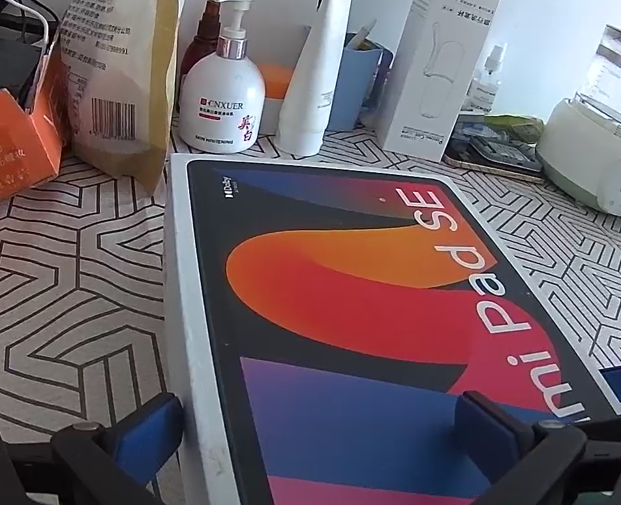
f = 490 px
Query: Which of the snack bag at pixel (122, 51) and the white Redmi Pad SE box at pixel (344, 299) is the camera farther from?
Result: The snack bag
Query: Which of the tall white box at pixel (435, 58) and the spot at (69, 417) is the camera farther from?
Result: The tall white box at pixel (435, 58)
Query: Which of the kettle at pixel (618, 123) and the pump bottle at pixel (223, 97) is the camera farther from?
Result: The kettle
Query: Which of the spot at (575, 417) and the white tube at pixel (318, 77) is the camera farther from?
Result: The white tube at pixel (318, 77)
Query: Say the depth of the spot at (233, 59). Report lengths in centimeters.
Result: 40.3 cm
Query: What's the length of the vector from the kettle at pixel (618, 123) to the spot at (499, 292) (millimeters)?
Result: 462 mm
